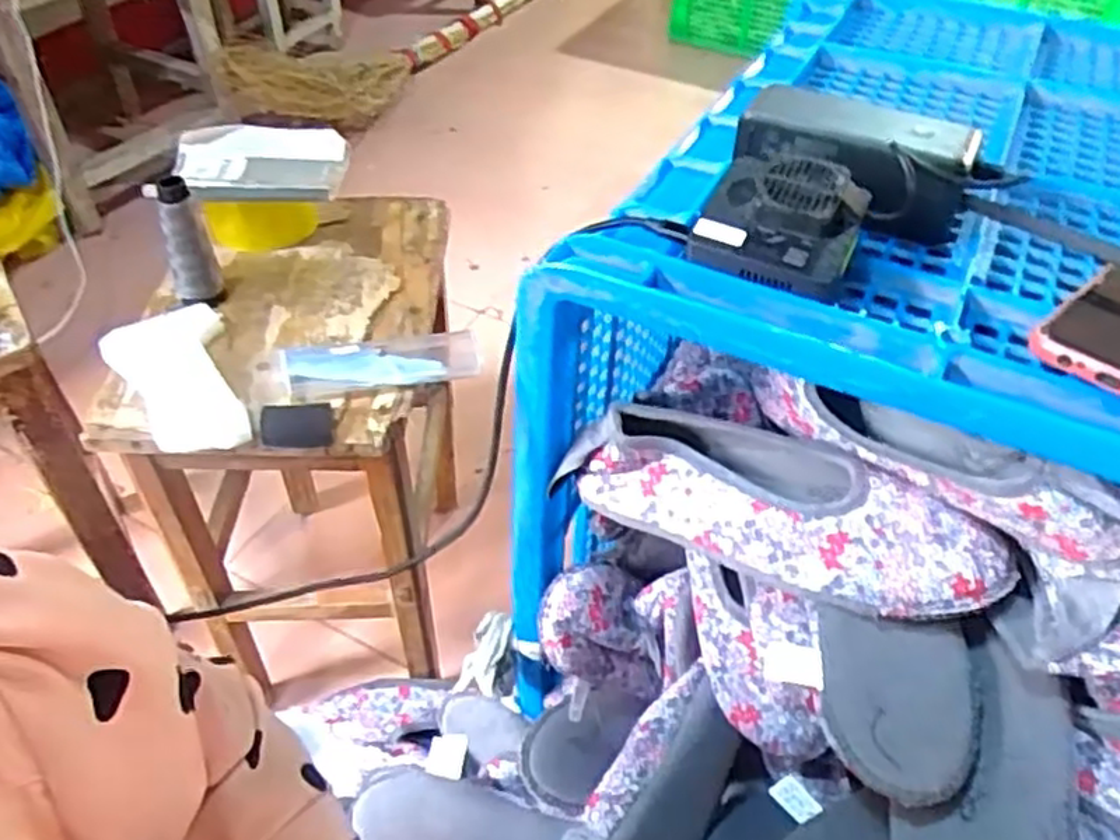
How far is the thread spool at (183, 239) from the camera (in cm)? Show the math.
Edge pixels: (166, 175), (207, 304)
Real size ≈ 11.1 cm
Size in the image = √((207 − 166)² + (304 − 175)²) = 135 px
Focal length ≈ 890 px
Distance from the camera = focal length × real size ÷ size in the image = 890 × 11.1 ÷ 135 = 73.2 cm
